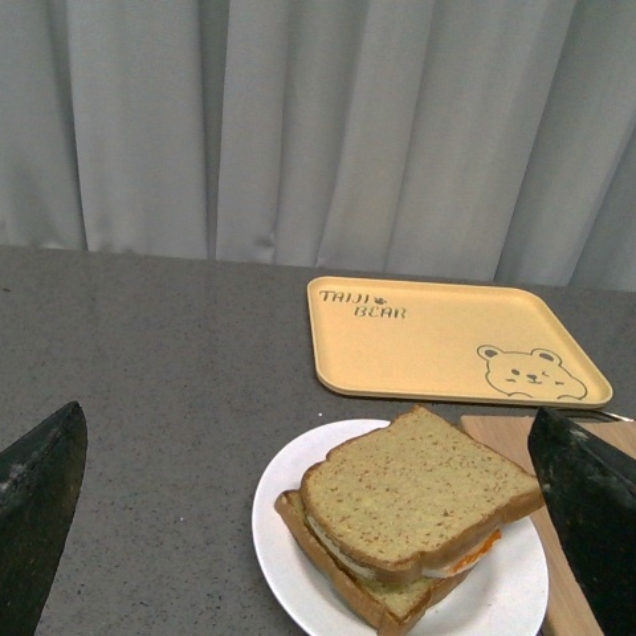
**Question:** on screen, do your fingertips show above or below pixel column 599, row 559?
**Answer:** above

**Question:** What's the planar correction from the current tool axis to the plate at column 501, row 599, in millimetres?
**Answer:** 149 mm to the right, then 251 mm down

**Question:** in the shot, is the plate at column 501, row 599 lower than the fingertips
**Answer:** yes

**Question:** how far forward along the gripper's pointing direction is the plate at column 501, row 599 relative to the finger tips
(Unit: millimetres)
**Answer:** about 126 mm

